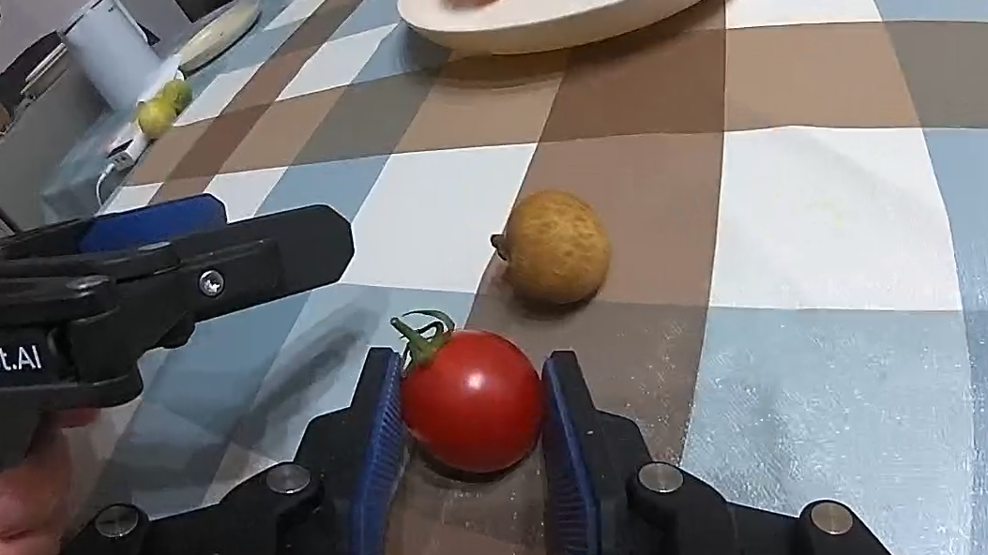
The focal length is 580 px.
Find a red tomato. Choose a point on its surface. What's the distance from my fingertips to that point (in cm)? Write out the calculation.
Where the fingertips would meet: at (475, 389), depth ≈ 12.9 cm
Red tomato: at (473, 412), depth ≈ 11.0 cm
Ahead = object depth - fingertip depth = 11.0 - 12.9 = -1.9 cm
Right of the fingertips ≈ -0.1 cm
Down from the fingertips ≈ -0.1 cm
Straight-line distance = √(ahead² + right² + down²) = √((-1.9)² + (-0.1)² + (-0.1)²) = 1.9 cm
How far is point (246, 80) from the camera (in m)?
0.39
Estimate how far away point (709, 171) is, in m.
0.15
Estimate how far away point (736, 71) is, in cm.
17.8
